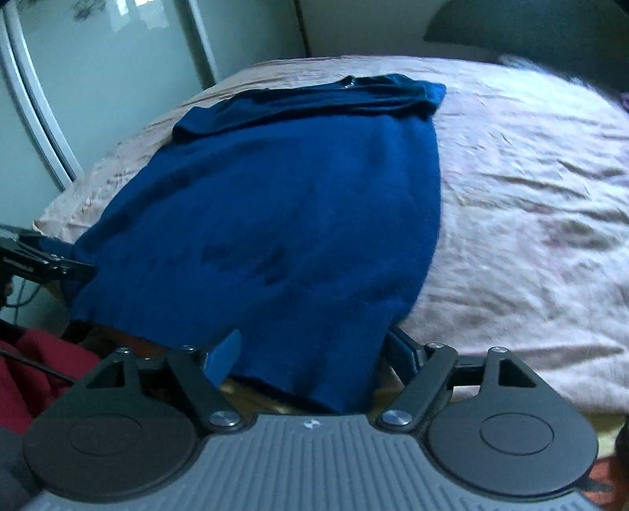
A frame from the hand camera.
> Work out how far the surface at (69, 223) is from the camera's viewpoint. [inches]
13.6 inches
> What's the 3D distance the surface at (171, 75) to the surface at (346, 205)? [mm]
1159 millimetres
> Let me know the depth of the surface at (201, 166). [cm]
31.0 centimetres
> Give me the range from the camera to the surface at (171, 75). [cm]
90.9 centimetres
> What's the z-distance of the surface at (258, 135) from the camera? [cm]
35.9 centimetres
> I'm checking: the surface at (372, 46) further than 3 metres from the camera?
no
